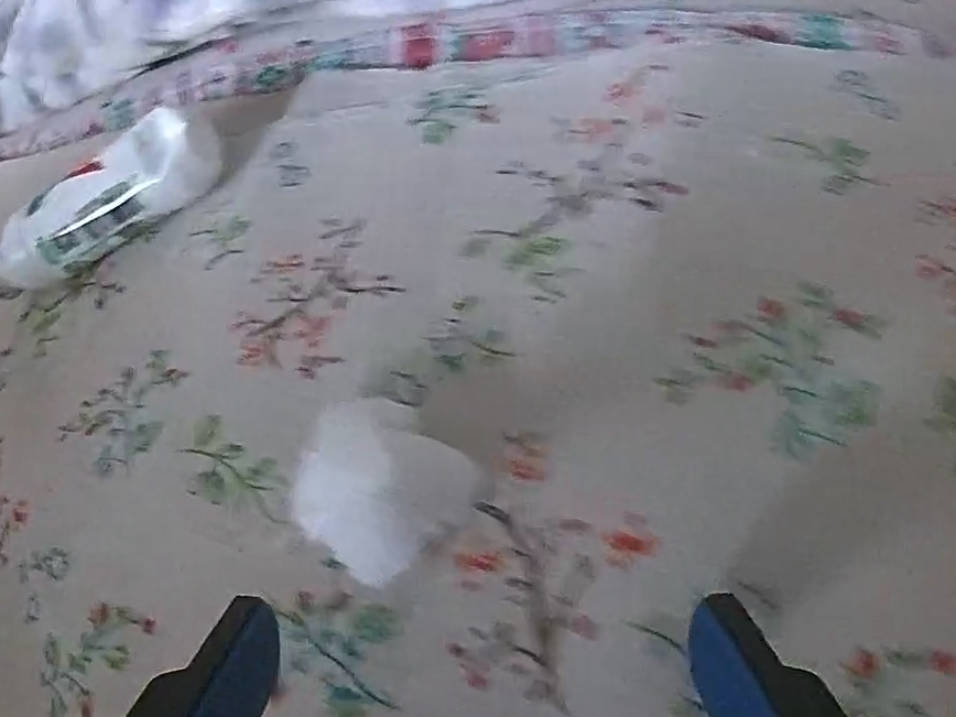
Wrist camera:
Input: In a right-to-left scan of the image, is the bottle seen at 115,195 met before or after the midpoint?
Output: after
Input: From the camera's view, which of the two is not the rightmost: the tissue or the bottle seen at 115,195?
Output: the bottle
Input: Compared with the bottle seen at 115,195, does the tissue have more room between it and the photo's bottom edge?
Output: no
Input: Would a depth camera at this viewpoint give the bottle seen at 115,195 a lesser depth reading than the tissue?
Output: no
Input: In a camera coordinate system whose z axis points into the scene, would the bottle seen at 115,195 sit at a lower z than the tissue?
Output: no
